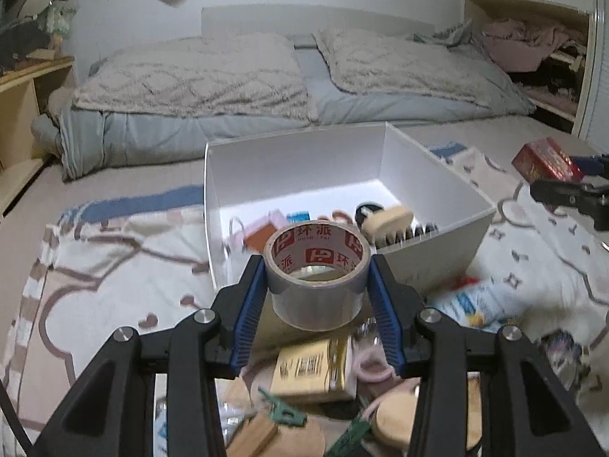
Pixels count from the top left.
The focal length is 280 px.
[request] To get to the small tape roll, does the white box at (x=318, y=172) need to travel up or down in the frame?
[reply] down
[request] Is the small tape roll skinnier than 6 cm?
[reply] yes
[request] To get to the small tape roll, which way along the depth axis does the white box at (x=318, y=172) move, closer to the camera or farther from it?
[reply] closer
